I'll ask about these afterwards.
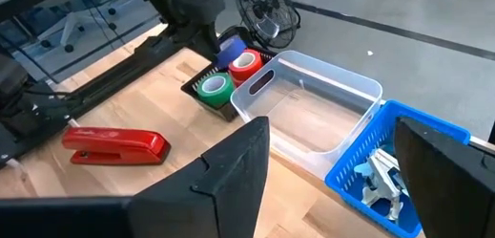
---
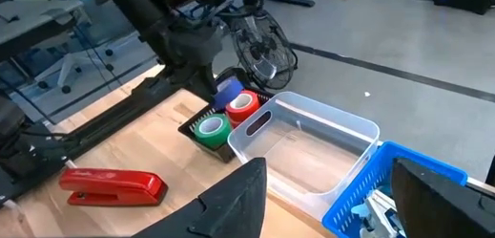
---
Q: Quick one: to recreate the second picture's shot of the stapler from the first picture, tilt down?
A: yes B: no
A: B
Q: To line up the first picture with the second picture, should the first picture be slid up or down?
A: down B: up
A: A
